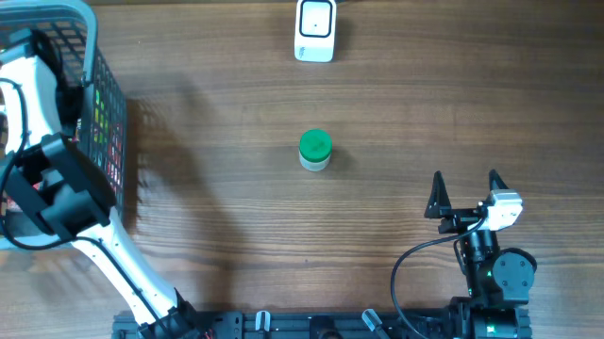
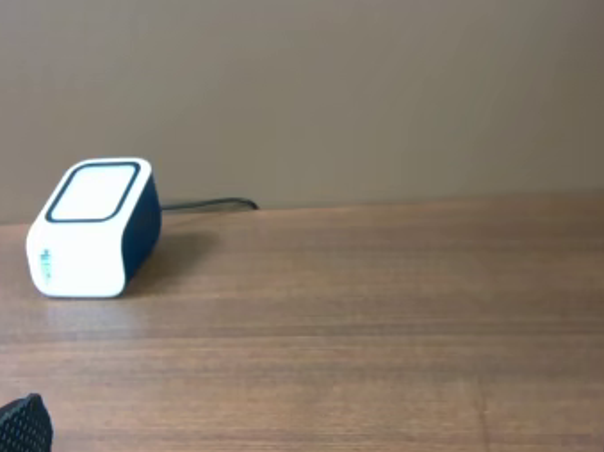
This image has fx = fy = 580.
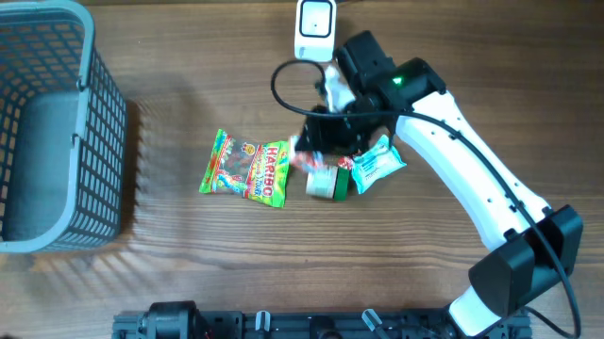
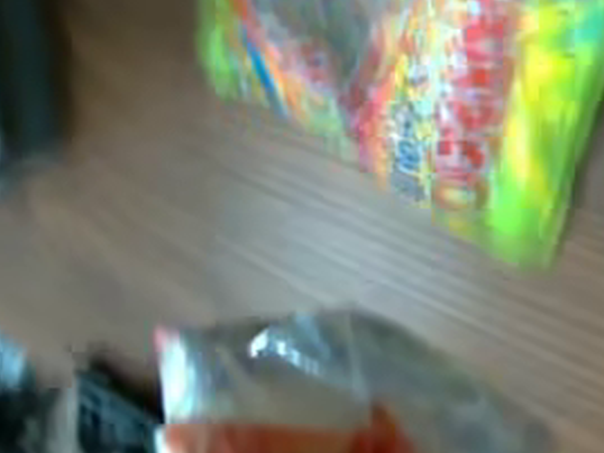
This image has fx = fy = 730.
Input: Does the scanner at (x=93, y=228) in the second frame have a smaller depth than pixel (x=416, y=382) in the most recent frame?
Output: no
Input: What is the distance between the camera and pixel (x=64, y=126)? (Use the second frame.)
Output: 63.6 cm
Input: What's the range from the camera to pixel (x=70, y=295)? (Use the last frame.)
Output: 54.6 cm
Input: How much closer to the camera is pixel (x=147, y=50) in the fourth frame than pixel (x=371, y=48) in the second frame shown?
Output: 15.8 cm
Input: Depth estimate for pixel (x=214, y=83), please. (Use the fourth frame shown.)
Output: 37.9 cm
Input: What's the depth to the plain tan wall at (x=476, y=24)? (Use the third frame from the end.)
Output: 54.1 cm
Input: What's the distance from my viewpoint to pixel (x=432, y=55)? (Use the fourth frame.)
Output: 25.4 cm
